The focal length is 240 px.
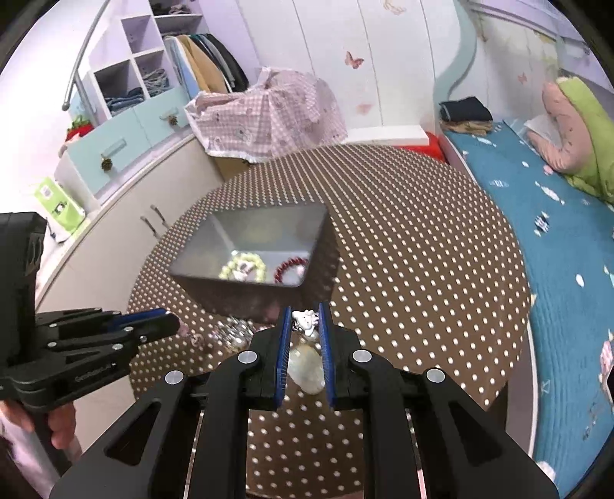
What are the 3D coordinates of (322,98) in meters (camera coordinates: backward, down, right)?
(-1.168, -0.921, 0.114)

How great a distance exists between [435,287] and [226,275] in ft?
0.763

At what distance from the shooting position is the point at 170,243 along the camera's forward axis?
1.276ft

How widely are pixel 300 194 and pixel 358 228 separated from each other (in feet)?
0.432

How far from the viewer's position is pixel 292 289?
6.25 inches

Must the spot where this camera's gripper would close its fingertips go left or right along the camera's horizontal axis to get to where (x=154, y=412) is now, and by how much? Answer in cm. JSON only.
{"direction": "left", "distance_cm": 4.5}

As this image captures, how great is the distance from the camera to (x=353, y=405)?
6.3cm

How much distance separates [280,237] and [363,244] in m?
0.093

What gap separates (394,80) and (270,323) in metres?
1.652

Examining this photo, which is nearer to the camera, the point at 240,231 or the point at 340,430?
the point at 340,430

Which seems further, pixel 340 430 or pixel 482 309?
pixel 482 309

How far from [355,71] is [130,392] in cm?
207.0

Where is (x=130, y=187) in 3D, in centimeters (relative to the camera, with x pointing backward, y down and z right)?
(-72.9, -27.0, -68.1)

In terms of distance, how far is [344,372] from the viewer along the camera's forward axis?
0.072 m

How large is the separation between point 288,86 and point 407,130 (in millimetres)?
832

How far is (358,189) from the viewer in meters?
0.335

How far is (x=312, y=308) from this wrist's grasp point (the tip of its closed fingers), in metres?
0.052

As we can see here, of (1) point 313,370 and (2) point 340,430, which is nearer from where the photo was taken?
(2) point 340,430

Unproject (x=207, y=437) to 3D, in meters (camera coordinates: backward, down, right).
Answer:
(-0.041, 0.044, -0.023)

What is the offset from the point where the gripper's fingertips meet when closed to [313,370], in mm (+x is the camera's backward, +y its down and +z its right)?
(-39, 52, 7)

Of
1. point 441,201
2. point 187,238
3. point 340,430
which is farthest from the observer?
point 187,238

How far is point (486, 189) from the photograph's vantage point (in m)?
0.673

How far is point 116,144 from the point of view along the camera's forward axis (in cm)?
69.0

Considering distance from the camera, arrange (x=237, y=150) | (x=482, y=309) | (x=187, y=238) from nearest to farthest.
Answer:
(x=482, y=309), (x=187, y=238), (x=237, y=150)

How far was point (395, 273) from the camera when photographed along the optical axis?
219mm

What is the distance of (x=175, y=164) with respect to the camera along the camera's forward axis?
923 mm

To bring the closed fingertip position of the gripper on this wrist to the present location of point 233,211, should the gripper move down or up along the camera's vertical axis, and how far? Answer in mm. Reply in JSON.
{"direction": "up", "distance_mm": 85}
